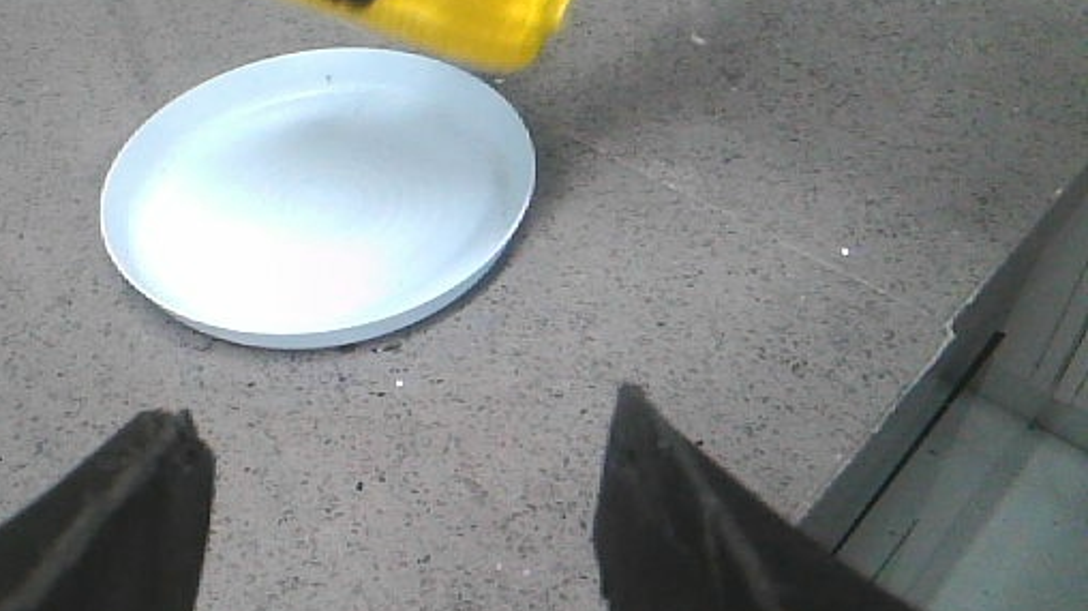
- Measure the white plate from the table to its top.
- 0.7 inches
